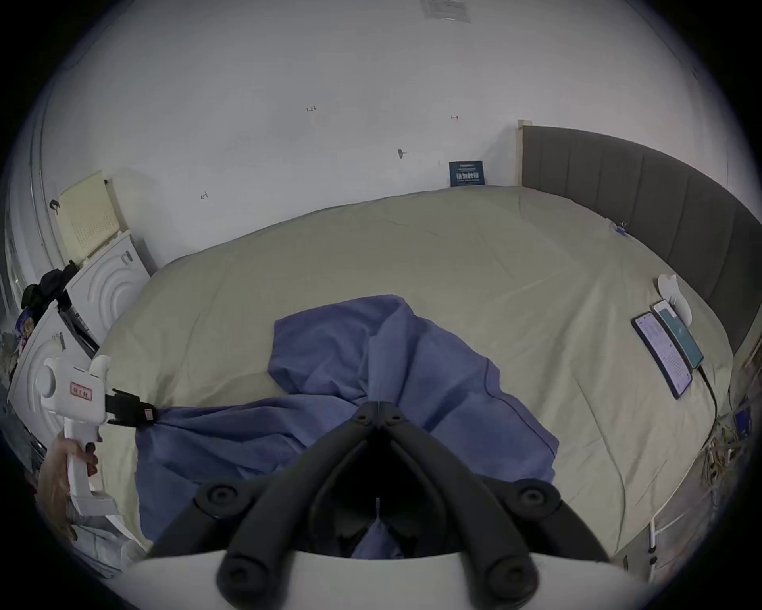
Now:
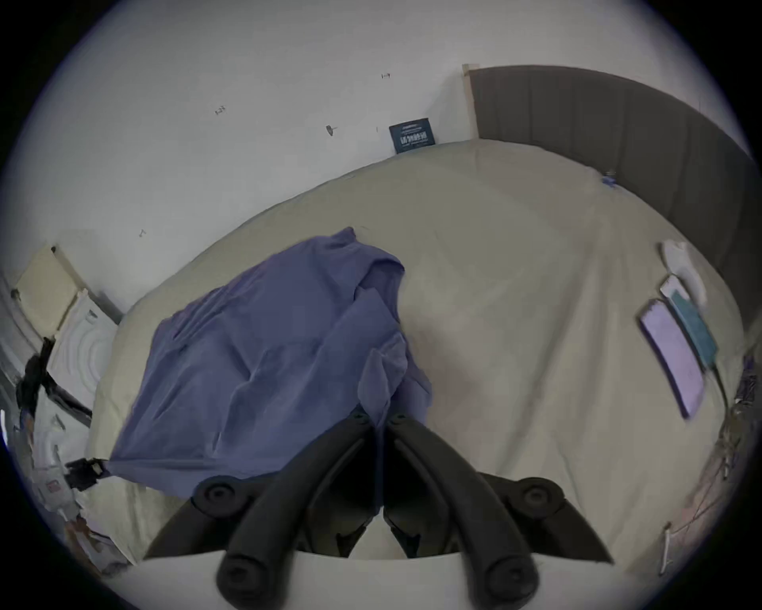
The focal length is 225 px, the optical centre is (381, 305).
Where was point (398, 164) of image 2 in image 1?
[452, 195]
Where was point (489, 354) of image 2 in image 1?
[525, 318]
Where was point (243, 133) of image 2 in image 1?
[325, 136]
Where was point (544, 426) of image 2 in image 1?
[564, 365]
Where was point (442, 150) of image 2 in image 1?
[490, 190]
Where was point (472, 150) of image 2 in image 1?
[516, 194]
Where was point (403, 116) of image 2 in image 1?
[461, 156]
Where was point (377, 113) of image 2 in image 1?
[441, 148]
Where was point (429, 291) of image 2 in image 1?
[483, 278]
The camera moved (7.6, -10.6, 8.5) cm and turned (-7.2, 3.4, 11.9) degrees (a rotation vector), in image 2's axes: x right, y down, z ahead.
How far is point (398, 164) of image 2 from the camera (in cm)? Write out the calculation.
In image 1: (452, 195)
Lens distortion: too large to triangulate
Depth ≈ 64.7 cm
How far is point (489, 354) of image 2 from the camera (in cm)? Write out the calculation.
In image 1: (525, 318)
Lens distortion: too large to triangulate
Depth ≈ 20.1 cm
